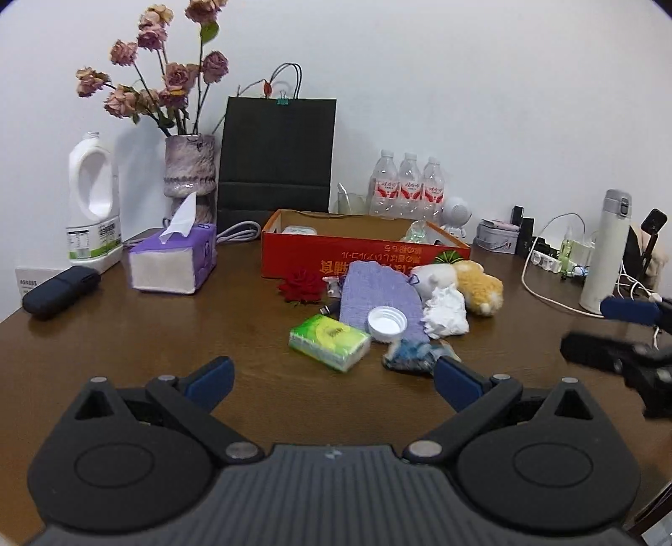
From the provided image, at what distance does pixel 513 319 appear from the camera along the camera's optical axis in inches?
15.60

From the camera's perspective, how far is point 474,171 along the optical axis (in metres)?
0.78

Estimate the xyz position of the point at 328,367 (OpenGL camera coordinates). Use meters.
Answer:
(-0.006, -0.078, -0.278)

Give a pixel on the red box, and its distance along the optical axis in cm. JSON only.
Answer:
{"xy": [364, 257], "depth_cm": 46.2}

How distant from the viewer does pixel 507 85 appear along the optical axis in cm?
68.1

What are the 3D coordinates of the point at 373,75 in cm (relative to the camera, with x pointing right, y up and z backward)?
(9.8, 52.4, -67.2)

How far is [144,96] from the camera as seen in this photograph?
0.52 meters

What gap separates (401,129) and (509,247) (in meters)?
0.44

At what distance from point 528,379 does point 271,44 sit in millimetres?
870

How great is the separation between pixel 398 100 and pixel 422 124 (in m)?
0.09

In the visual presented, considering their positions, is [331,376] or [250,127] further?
[250,127]

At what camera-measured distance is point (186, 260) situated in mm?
369

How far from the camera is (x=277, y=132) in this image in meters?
0.62

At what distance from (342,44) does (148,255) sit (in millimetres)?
688

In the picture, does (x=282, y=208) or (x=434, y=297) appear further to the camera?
(x=282, y=208)

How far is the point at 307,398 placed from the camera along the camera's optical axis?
0.24 meters

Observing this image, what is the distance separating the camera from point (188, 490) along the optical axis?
4.3cm

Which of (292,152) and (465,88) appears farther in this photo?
(465,88)
